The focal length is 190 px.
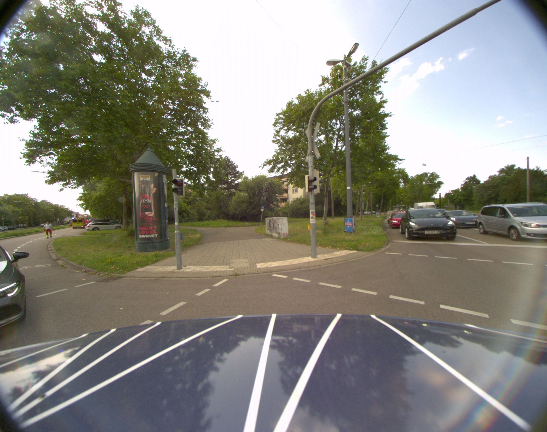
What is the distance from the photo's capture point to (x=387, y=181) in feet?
122

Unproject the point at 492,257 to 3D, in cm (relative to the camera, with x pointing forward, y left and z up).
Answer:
(634, -717, -130)

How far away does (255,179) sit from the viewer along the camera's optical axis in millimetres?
32321

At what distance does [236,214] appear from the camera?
3772 cm

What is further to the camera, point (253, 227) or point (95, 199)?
point (95, 199)

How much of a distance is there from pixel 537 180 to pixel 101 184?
3187 inches

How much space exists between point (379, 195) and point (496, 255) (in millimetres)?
56998

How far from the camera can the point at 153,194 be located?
9.58 meters

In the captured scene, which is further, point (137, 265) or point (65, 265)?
point (65, 265)

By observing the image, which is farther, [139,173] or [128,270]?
[139,173]

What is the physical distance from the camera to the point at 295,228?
19.1m

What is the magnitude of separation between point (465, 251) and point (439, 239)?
5.61ft

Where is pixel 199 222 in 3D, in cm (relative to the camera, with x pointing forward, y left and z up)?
(3693, 1452, -73)

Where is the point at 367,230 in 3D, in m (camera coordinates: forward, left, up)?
(14.52, -7.01, -0.94)

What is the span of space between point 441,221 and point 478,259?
13.1ft

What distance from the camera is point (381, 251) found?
803cm

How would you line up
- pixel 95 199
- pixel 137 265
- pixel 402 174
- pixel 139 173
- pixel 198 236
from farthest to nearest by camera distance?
pixel 402 174 > pixel 95 199 > pixel 198 236 > pixel 139 173 > pixel 137 265

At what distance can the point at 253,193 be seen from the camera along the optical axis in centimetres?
3344

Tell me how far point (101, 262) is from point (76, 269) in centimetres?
72

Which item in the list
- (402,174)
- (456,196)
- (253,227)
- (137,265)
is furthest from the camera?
(456,196)

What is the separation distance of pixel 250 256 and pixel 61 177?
1844 centimetres

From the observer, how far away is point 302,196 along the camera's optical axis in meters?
55.1

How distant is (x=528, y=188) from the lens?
40164 millimetres
